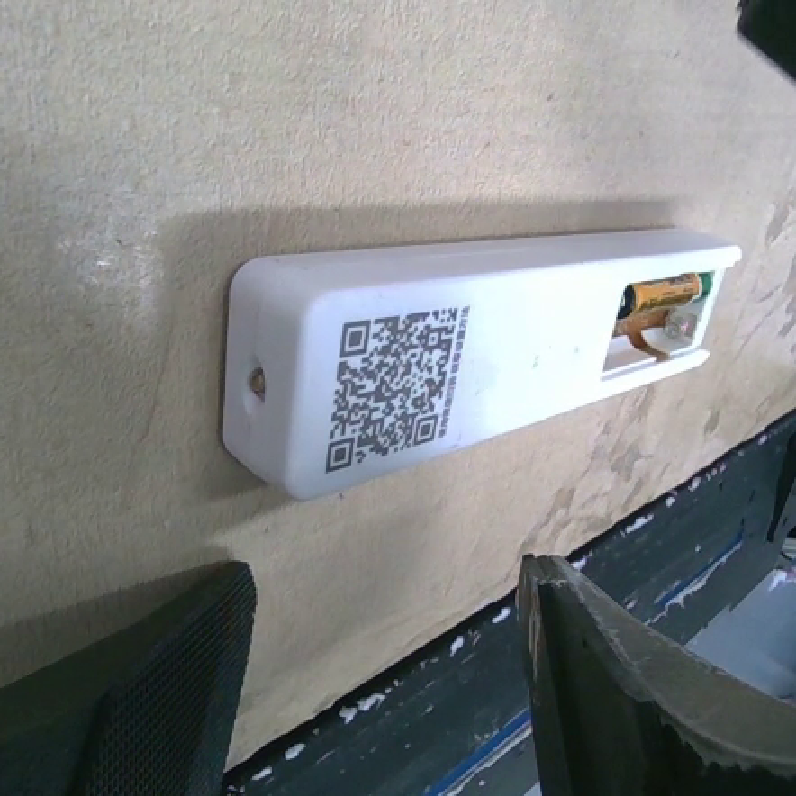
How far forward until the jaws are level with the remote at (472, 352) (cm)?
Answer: 2 centimeters
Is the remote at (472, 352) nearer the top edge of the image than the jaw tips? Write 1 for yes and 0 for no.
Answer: 1
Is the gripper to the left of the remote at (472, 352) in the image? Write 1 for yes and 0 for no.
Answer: 1
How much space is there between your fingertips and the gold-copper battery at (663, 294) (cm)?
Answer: 10 centimeters
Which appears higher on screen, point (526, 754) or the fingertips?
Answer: the fingertips
